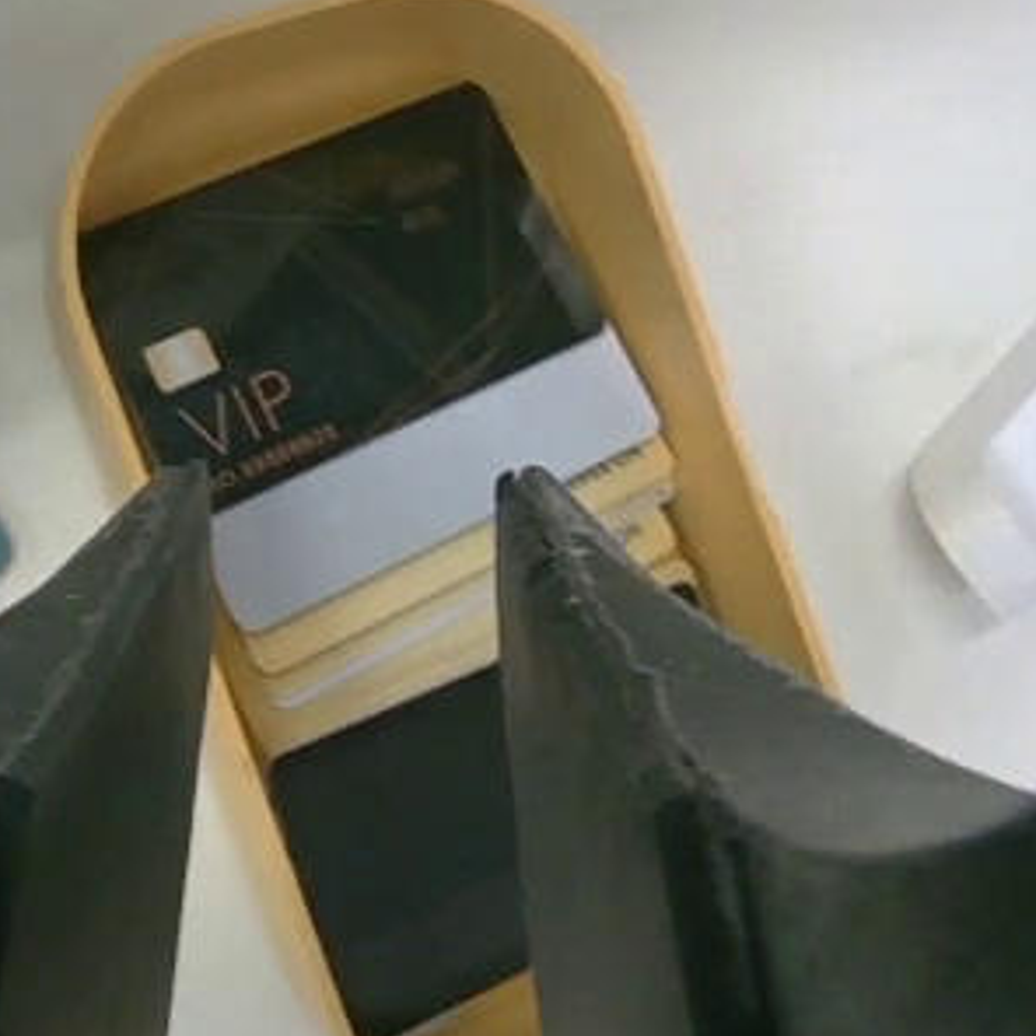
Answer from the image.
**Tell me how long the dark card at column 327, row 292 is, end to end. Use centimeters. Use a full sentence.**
The longest measurement of the dark card at column 327, row 292 is around 8.5 cm.

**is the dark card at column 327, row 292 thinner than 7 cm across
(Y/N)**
Y.

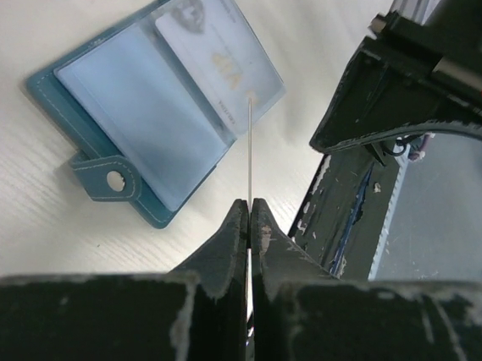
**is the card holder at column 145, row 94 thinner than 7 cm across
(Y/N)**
N.

